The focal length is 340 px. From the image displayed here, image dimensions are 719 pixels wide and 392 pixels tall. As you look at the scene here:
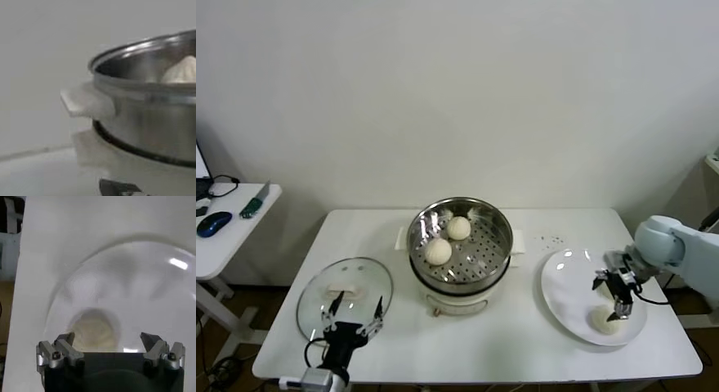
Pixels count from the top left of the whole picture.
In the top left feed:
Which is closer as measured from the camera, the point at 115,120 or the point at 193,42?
the point at 115,120

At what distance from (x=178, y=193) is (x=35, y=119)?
16.50 inches

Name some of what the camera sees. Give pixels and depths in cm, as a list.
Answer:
- baozi [191, 70]: 46.9 cm

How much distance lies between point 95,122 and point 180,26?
38.5 cm

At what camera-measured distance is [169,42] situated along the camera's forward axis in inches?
20.72

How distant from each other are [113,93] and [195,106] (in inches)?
3.26

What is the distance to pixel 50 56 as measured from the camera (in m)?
0.673

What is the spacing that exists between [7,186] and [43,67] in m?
0.239

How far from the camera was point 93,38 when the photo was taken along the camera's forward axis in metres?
0.686

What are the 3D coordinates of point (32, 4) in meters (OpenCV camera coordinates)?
(-0.122, -0.175, 0.637)

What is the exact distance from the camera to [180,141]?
31.2cm

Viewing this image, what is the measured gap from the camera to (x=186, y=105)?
29.9 cm

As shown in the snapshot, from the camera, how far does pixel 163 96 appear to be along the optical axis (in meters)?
0.306

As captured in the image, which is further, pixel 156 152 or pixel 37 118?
pixel 37 118

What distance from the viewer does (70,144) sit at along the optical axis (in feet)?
2.399

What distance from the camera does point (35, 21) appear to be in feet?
2.120

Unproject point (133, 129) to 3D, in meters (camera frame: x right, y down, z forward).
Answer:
(0.032, 0.030, 0.343)

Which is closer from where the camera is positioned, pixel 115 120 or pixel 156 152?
pixel 156 152
